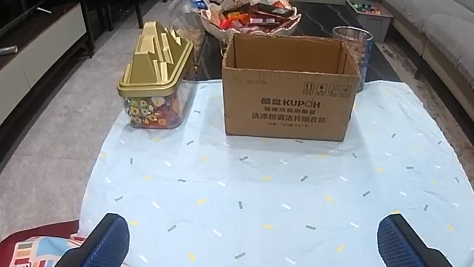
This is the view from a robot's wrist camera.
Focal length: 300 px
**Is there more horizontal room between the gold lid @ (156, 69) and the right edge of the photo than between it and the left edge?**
yes

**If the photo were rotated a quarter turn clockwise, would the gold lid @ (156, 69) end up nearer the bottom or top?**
top

